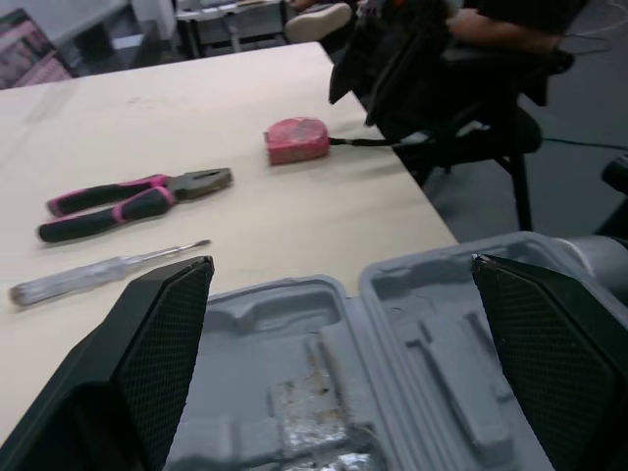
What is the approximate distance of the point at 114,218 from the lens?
30.2 centimetres

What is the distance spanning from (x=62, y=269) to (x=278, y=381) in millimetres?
193

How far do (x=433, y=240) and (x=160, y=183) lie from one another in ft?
0.747

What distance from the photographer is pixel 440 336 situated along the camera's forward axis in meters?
0.192

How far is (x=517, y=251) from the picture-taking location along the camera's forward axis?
0.224 meters

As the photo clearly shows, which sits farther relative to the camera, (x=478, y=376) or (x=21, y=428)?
(x=478, y=376)

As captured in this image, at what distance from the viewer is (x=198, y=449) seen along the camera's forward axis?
0.162 m

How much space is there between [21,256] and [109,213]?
7.3 centimetres

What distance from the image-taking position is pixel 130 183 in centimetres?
33.6

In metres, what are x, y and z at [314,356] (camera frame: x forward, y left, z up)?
(0.198, -0.001, -0.062)

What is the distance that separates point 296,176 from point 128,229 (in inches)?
5.73

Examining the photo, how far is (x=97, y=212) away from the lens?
1.000 feet

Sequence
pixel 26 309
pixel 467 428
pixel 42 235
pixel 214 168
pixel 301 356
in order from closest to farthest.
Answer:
1. pixel 467 428
2. pixel 301 356
3. pixel 26 309
4. pixel 42 235
5. pixel 214 168

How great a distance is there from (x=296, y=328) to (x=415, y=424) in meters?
0.078

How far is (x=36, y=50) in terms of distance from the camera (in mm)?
868

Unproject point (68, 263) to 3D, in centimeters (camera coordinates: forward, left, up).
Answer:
(28.3, 18.1, -2.0)

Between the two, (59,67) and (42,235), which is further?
(59,67)

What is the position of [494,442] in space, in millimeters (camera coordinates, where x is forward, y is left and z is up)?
(152, -73, -83)

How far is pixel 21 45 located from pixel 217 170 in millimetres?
822

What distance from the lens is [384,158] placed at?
34.9 centimetres

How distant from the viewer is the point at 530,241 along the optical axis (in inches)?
8.75

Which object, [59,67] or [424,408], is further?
[59,67]

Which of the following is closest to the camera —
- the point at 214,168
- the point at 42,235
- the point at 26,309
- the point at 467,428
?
the point at 467,428
